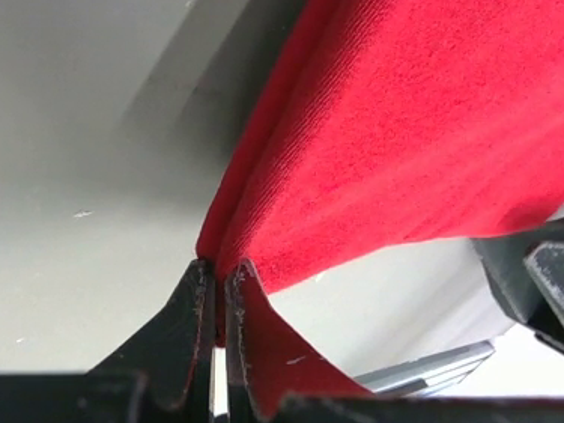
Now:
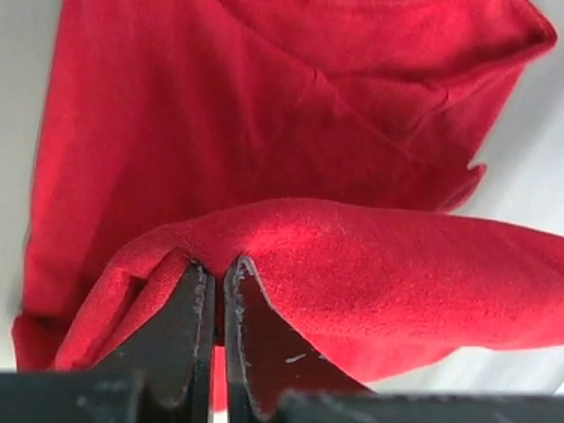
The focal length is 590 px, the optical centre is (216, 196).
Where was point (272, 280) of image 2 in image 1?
moved
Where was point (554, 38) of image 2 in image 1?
out of view
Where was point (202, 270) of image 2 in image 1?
on the gripper
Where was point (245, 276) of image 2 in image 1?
on the gripper
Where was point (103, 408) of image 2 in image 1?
on the gripper
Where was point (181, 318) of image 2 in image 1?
on the gripper
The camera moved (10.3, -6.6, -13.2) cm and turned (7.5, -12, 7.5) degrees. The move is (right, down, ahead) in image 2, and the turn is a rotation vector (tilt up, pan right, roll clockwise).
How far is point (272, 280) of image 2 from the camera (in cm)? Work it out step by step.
Match in image 1: it moved, so can't triangulate
Depth ≈ 15.7 cm
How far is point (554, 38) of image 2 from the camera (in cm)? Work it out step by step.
Match in image 1: out of view, so can't triangulate
Depth ≈ 30.8 cm
